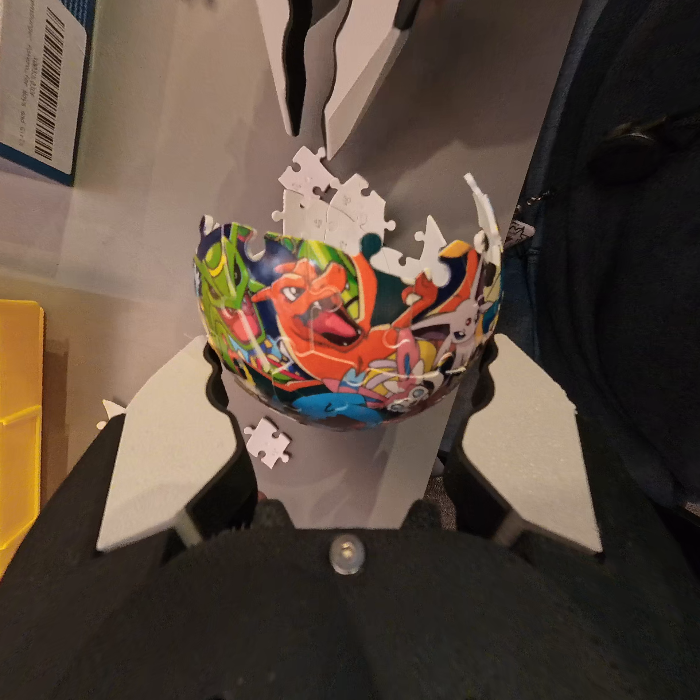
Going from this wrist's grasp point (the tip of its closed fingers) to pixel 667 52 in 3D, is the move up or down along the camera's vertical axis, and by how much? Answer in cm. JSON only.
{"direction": "up", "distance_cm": 14.1}

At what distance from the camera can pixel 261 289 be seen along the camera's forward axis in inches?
3.03

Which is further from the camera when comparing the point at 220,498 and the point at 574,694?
the point at 220,498

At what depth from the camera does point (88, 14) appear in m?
0.161

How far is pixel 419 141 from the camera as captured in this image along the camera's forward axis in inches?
7.65

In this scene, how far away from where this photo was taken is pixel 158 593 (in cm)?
4.5

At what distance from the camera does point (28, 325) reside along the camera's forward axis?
16.0 cm

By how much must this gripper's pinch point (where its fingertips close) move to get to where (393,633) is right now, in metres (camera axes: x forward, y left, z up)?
(-0.102, -0.006, -0.050)

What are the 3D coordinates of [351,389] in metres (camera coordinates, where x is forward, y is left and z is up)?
(0.086, 0.000, -0.012)

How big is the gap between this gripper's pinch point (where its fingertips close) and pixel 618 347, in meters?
0.180

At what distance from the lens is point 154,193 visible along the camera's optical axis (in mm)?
184

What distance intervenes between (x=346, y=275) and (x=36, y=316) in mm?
198

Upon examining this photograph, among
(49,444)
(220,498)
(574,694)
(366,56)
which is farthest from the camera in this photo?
(49,444)

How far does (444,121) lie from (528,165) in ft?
0.262

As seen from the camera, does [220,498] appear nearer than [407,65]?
Yes

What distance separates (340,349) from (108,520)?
60 millimetres

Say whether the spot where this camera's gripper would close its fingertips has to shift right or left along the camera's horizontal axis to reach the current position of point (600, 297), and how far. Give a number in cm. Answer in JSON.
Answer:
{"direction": "right", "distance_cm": 16.5}

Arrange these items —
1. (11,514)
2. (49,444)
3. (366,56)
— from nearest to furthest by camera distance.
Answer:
(366,56), (11,514), (49,444)

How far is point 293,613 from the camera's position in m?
0.043

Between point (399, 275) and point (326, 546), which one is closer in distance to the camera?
point (326, 546)

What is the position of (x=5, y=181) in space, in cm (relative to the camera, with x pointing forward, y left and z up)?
(17.5, 20.5, 10.1)

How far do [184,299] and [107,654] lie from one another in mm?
191

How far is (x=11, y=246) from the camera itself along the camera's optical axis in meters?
0.181

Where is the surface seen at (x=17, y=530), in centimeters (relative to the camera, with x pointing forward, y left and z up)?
(17.4, 19.7, -10.7)

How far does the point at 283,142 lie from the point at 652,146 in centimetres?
19.7

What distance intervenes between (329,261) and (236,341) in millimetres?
38

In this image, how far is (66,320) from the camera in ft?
0.629
